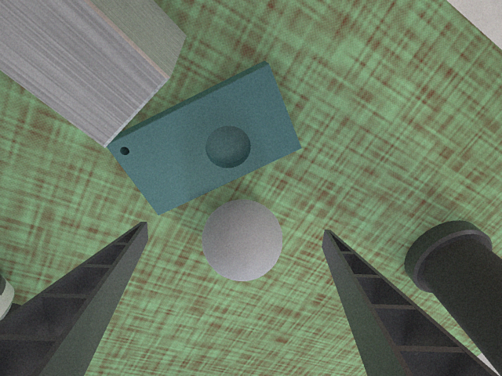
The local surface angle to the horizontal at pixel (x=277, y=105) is 0°.
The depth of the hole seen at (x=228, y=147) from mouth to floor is 0.009 m.
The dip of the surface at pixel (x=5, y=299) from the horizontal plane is 85°.
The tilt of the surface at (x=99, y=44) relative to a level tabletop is 0°.
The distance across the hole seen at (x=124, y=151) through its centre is 0.007 m.
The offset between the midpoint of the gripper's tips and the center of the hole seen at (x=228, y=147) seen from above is 0.008 m.
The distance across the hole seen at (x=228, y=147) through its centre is 0.034 m.
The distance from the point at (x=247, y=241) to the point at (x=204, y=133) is 0.085 m.
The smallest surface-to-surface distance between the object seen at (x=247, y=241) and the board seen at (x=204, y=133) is 0.014 m.
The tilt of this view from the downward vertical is 30°.
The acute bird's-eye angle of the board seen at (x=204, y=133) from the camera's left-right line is 24°.
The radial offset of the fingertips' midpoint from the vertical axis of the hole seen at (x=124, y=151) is 0.071 m.
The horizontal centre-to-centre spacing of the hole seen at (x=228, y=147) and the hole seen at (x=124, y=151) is 0.075 m.
